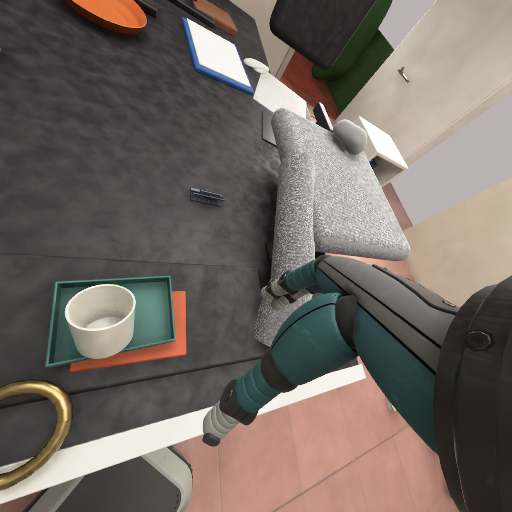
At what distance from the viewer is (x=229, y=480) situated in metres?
1.003

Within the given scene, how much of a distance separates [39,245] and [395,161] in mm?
2048

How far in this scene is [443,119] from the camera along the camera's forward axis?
239.2 cm

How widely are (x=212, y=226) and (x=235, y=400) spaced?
0.556 metres

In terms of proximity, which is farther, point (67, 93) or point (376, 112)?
point (376, 112)

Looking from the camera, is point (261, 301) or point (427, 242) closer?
point (261, 301)

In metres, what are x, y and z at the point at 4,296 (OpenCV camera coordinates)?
(-0.409, 0.066, 0.339)

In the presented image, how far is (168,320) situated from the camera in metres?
0.427

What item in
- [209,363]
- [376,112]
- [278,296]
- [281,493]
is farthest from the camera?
[376,112]

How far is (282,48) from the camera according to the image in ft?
9.075

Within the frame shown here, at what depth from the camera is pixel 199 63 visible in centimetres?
90.2

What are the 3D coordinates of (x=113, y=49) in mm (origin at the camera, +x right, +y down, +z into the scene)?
(-494, -716, 722)

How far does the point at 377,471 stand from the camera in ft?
4.560

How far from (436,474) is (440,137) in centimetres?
331.1

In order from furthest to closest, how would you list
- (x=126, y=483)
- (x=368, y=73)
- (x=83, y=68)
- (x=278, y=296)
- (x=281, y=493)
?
(x=368, y=73), (x=281, y=493), (x=126, y=483), (x=83, y=68), (x=278, y=296)

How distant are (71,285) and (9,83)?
1.829 feet

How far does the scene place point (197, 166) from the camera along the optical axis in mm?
685

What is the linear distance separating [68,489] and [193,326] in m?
0.710

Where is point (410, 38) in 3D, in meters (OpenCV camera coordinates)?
(2.056, -2.894, 2.773)

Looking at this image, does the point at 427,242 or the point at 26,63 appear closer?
the point at 26,63

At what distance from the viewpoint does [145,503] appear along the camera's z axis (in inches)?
26.92

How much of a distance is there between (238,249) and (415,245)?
10.165 feet

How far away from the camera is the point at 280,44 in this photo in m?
2.726
